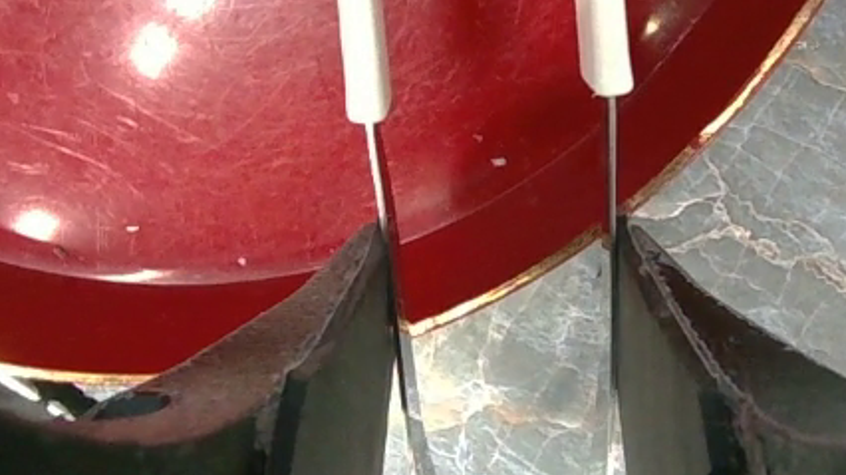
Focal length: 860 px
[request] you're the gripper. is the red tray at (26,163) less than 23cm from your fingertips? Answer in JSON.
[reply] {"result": true}
